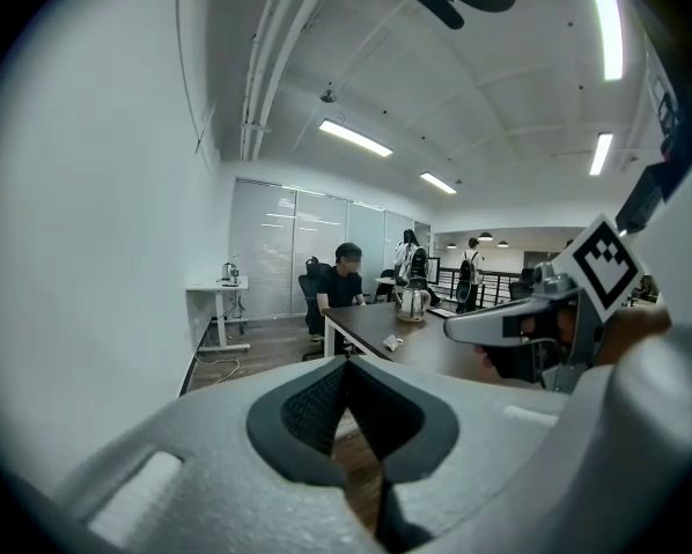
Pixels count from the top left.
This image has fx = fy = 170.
Checking: how far is point 425,154 from my camera right now? Report lengths in metres.
around 3.17 m

What's the camera's distance to point 353,196? Report lengths in metres.
around 3.56 m

How far are point 207,260 and point 200,198 from each other? Report lengths in metres.
around 0.90 m

Find the depth of point 213,275. Report lengths in metres.
around 2.33 m

Could you figure out which of point 316,227 and point 207,260 is farther away?
point 316,227

Point 200,198 — depth? Report lengths in metres.
around 1.55 m

Depth to point 428,212, please. Report lengths in metres.
around 5.00 m

What's the length of the vector from point 213,275 to point 425,154? Report lengths in metres.
around 4.71 m

